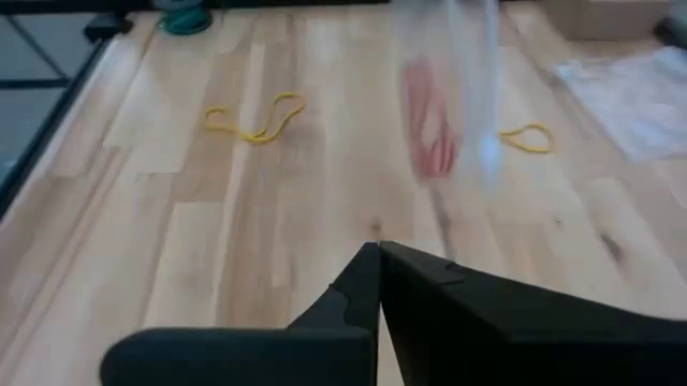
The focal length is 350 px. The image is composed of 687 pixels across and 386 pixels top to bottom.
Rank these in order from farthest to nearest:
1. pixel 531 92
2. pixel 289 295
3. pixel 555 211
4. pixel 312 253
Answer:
pixel 531 92, pixel 555 211, pixel 312 253, pixel 289 295

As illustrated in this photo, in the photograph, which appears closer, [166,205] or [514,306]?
[514,306]

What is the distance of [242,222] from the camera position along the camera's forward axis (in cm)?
28.9

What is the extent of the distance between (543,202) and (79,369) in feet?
1.21

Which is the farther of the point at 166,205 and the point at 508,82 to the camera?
the point at 508,82

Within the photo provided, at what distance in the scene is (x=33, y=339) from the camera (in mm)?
232

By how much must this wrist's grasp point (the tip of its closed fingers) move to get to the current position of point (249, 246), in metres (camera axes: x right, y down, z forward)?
(-0.086, 0.022, 0.167)

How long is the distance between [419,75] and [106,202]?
0.35 m

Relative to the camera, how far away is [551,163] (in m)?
0.33

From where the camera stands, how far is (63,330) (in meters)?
0.24

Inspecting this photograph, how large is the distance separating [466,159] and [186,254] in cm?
26.1

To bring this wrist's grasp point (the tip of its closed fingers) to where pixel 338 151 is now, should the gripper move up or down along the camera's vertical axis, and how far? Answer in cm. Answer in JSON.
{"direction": "up", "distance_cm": 6.0}

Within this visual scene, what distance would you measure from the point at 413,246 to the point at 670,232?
21.6 cm

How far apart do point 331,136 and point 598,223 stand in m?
0.25

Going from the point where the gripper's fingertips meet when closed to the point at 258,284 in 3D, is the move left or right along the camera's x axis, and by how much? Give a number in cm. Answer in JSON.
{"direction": "left", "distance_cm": 7.5}

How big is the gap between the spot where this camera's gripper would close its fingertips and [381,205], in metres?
0.19

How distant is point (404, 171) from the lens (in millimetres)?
323

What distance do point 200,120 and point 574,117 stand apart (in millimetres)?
397

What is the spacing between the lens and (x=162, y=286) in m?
0.26

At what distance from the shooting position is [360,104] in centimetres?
37.7

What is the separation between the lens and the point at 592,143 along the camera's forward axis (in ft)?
1.14

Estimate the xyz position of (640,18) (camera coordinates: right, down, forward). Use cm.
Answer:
(37.2, -22.2, 43.5)

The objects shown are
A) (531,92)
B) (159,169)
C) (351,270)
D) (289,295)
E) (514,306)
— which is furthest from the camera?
(531,92)

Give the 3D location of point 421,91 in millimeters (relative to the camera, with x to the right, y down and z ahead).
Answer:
(86, -116, 392)

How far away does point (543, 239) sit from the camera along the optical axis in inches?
11.08

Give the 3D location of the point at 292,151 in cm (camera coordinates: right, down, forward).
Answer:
(-5.1, -4.1, 33.6)

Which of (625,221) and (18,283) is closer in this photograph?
(18,283)
